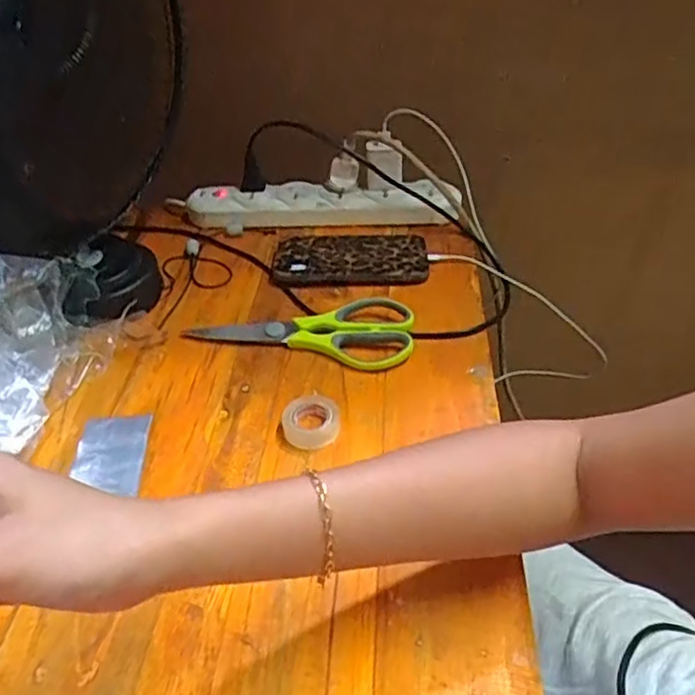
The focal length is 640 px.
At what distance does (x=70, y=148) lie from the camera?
659 mm

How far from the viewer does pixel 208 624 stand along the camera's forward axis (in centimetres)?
36.7

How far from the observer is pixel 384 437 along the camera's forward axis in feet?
1.540

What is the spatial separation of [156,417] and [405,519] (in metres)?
0.255

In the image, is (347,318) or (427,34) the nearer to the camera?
(427,34)

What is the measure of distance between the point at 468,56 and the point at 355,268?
0.210 m

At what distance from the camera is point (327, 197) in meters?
0.693

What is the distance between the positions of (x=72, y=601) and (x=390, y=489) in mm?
143

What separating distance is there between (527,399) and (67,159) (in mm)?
635

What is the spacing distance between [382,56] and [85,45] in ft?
0.890

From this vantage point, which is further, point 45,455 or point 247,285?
point 247,285

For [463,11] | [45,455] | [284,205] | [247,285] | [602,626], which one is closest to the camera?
[463,11]

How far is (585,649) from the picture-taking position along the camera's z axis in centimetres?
52.4

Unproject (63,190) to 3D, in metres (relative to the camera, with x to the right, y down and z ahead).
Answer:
(-0.307, -0.170, 0.689)

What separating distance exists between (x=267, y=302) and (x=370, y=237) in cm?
13.7

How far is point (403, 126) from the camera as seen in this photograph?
0.663m

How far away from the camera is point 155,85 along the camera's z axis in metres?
0.621

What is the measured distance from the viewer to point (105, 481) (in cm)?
45.0

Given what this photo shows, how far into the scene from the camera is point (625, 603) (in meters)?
0.554

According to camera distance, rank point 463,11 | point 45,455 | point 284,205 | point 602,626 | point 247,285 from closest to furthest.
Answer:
point 463,11, point 45,455, point 602,626, point 247,285, point 284,205

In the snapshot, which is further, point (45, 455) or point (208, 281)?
point (208, 281)

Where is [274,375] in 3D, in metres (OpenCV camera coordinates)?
(-0.060, 0.023, 0.524)

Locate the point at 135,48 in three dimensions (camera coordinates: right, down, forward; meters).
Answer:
(-0.196, -0.276, 0.587)
